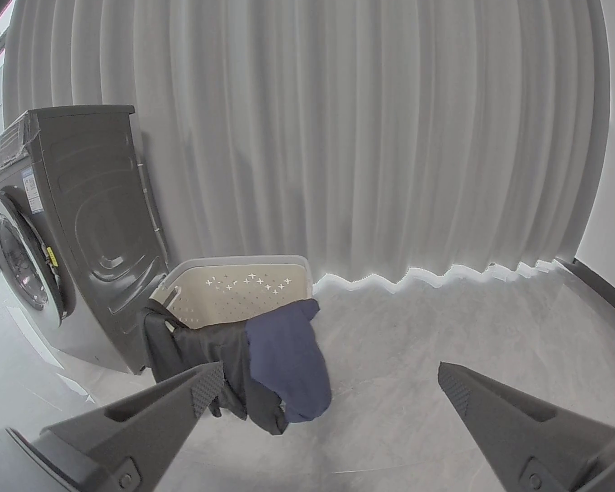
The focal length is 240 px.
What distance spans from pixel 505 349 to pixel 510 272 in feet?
1.965

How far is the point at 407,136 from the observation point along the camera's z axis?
0.759 meters

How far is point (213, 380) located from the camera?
98 millimetres

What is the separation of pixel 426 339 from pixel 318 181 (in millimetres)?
700

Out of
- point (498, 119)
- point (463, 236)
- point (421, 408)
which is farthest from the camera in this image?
point (463, 236)

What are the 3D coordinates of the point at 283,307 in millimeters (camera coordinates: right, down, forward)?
(-45, 114, 427)

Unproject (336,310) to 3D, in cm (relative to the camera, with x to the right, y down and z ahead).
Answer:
(11.6, 26.1, 92.9)

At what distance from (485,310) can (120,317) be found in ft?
4.427

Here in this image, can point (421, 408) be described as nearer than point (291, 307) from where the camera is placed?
No

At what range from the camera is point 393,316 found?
0.866 m

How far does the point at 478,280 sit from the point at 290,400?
1.080m

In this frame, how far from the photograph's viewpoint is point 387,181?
2.844 feet

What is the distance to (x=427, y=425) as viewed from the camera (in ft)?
1.564

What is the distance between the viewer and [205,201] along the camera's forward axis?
900mm

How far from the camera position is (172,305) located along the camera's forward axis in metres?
0.564

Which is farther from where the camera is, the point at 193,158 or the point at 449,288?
the point at 449,288

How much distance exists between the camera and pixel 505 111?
0.680 m

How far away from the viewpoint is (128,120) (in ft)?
2.029

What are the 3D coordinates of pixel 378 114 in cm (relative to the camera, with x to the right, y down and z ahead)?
(24.6, -47.1, 74.9)

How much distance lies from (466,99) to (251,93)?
2.574 feet

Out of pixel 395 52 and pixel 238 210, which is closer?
pixel 395 52

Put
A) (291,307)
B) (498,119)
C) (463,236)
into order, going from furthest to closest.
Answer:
(463,236) > (498,119) > (291,307)

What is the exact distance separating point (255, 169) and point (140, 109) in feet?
1.726
